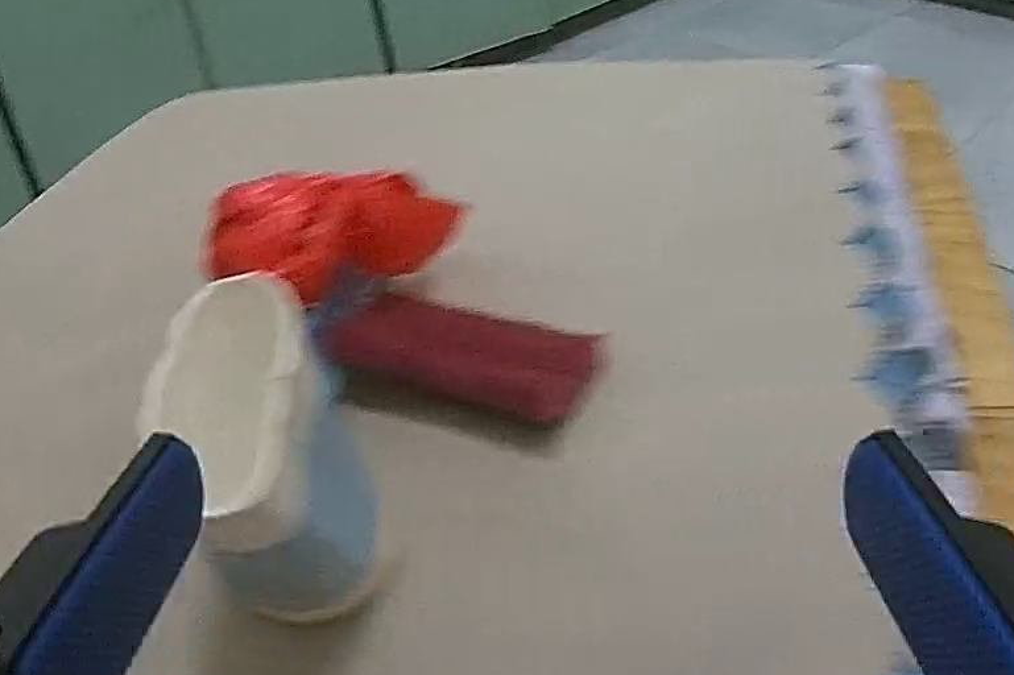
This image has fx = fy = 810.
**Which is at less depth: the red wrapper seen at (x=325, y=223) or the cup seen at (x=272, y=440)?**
The cup.

